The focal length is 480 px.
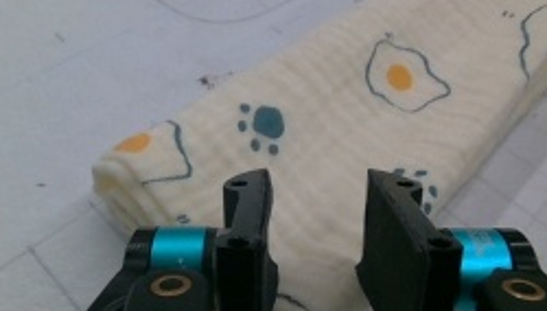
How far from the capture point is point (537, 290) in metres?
0.068

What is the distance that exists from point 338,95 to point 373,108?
1.2 centimetres

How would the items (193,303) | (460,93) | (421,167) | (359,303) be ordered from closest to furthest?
(193,303)
(359,303)
(421,167)
(460,93)

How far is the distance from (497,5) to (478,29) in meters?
0.020

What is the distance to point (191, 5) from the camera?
20.0cm

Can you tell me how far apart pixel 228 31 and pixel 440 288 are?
146 millimetres

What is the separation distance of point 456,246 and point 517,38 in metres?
0.138

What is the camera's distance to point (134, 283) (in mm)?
69

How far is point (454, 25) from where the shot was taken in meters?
0.180

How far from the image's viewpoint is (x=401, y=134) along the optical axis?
0.142 metres

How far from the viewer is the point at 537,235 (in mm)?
149

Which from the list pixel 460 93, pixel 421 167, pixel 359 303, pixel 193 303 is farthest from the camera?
pixel 460 93

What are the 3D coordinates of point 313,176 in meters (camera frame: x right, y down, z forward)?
(0.010, 0.005, 0.121)

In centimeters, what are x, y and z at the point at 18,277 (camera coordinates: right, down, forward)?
(-6.6, 3.1, 12.0)

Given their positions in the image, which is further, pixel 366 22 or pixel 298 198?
pixel 366 22

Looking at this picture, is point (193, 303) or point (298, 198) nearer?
point (193, 303)

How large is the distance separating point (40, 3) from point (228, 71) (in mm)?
80

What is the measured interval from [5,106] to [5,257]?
0.056 meters

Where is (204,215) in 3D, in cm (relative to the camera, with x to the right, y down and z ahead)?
(-1.4, 1.3, 9.9)

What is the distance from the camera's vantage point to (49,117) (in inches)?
6.06

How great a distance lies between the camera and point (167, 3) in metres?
0.199

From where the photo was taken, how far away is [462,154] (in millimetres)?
136

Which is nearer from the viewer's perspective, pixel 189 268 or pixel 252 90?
pixel 189 268
